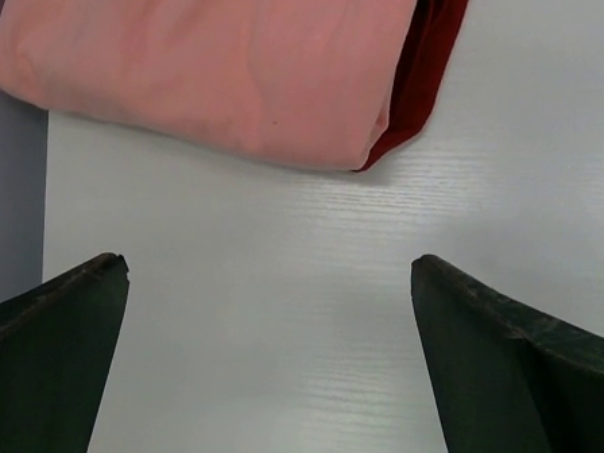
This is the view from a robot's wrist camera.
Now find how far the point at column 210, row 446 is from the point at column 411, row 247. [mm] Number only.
162

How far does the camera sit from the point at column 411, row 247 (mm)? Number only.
275

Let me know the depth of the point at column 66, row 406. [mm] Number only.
113

